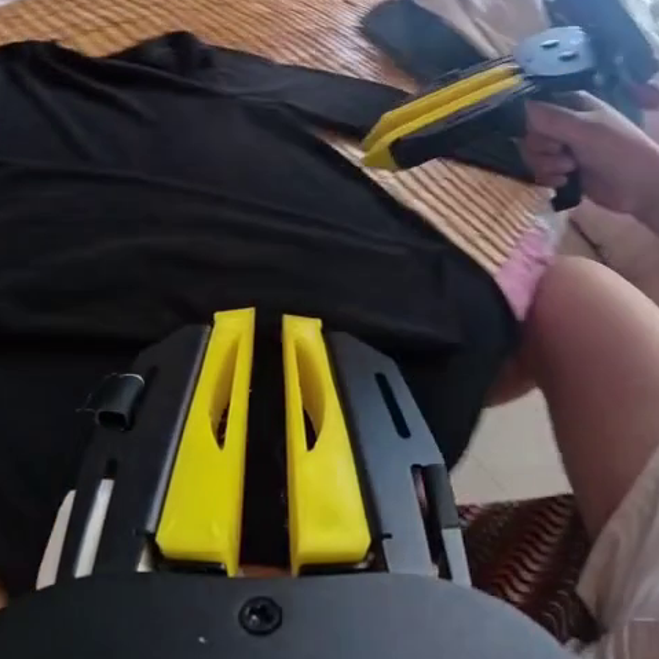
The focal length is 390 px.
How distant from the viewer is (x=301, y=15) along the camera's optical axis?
0.691 m

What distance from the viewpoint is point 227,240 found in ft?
1.125

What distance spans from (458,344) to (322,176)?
244mm

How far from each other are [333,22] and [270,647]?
100.9 centimetres

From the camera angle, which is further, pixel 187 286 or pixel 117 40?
pixel 117 40

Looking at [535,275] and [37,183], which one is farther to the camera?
[535,275]

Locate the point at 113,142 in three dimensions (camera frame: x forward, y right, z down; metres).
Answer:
(0.347, -0.230, -0.203)

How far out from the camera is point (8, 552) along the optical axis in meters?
0.175

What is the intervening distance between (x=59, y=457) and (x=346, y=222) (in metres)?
0.349

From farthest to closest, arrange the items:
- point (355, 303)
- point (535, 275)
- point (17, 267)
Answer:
point (535, 275)
point (355, 303)
point (17, 267)

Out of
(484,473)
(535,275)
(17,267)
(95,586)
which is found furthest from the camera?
(484,473)

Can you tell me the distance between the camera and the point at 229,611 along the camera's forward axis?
4.7 centimetres

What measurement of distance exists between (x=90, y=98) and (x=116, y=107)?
4.5cm

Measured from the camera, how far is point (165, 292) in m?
0.298

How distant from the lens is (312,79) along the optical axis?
0.551m

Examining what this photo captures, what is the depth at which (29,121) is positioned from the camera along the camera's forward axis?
317 mm

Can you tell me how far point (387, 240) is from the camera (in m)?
0.424

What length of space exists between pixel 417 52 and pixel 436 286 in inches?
25.33

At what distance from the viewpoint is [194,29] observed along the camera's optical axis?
52.7 centimetres

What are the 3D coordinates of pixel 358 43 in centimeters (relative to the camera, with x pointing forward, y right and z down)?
(70.5, 8.2, -61.4)

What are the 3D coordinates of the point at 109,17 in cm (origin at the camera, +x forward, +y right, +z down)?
(47.3, -37.2, -55.6)

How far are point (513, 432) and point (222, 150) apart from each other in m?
1.342

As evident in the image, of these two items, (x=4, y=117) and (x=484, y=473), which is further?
(x=484, y=473)
